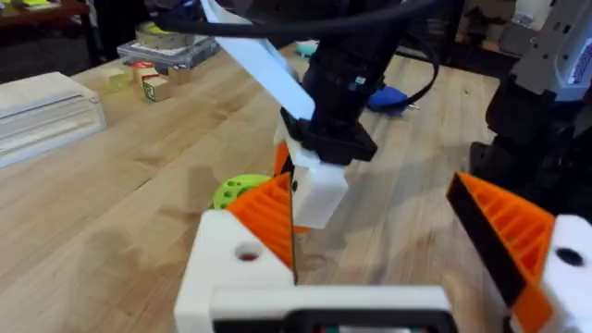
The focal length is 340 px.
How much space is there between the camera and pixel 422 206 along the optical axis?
42.8 cm

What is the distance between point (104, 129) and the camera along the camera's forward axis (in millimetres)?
489

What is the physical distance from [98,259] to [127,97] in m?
0.34

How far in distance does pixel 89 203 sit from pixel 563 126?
0.54 m

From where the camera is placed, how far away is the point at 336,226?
38.6cm

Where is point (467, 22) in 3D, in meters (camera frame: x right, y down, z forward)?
(0.767, -0.648, 1.482)

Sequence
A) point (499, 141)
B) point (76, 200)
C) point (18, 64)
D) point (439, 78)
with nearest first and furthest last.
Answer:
point (76, 200), point (499, 141), point (439, 78), point (18, 64)

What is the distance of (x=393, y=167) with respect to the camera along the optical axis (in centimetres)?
48.8

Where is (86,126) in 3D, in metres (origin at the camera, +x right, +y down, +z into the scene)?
(-0.290, -0.061, 0.472)

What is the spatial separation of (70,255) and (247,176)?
0.637ft

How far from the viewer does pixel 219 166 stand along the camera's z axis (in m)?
0.45

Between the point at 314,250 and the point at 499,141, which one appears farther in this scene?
the point at 499,141

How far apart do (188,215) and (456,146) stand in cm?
43.4

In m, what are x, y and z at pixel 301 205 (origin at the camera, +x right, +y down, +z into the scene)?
(0.006, 0.028, 0.263)

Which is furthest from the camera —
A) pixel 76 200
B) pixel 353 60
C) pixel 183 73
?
pixel 183 73

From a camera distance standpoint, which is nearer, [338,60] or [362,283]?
[338,60]

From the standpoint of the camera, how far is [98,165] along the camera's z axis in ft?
1.40

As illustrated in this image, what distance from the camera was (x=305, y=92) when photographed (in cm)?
25.5

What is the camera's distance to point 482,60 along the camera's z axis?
1.41 m

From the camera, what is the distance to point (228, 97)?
1.996 ft

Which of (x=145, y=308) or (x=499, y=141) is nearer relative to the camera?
(x=145, y=308)

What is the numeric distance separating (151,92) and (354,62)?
1.419 ft

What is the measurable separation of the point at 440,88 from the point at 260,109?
0.43 m
